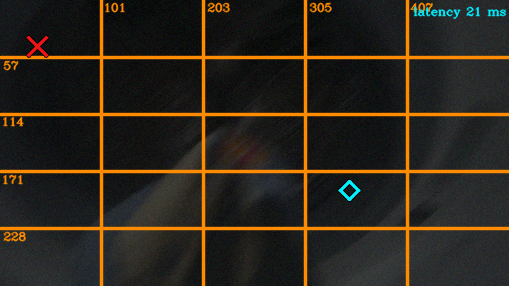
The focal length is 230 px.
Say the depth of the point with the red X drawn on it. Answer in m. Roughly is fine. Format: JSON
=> {"result_m": 0.18}
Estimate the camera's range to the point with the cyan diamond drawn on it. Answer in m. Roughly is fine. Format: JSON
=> {"result_m": 0.23}
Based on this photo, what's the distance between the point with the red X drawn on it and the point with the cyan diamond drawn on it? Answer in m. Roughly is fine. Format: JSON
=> {"result_m": 0.29}
